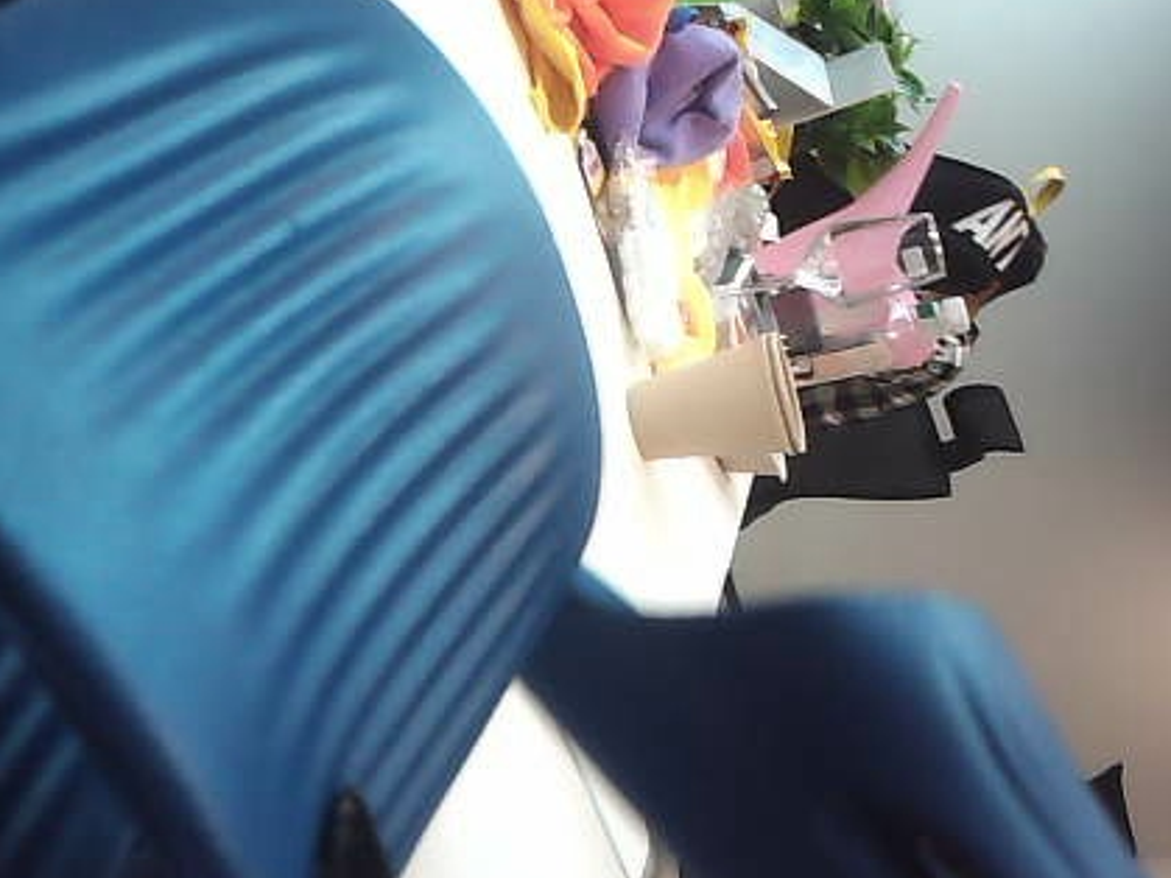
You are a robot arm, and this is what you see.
| approx. length of the paper cup located at column 728, row 404 | 10 cm |
| width of the paper cup located at column 728, row 404 | 6 cm |
